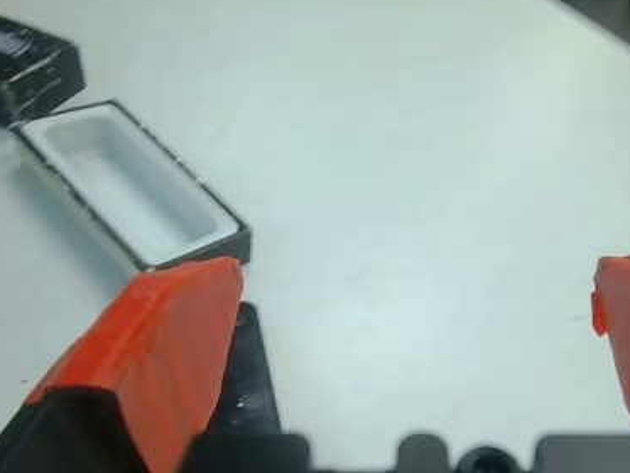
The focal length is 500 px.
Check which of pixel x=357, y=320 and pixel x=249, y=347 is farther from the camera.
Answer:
Pixel x=357, y=320.
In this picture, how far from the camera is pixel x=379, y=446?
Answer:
0.188 m.
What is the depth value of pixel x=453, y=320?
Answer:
0.240 m.
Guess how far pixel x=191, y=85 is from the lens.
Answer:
0.345 m.
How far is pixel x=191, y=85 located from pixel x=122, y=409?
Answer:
0.296 m.
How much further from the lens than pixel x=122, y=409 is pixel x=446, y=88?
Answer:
0.333 m.
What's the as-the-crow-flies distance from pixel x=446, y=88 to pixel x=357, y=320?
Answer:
0.250 m.
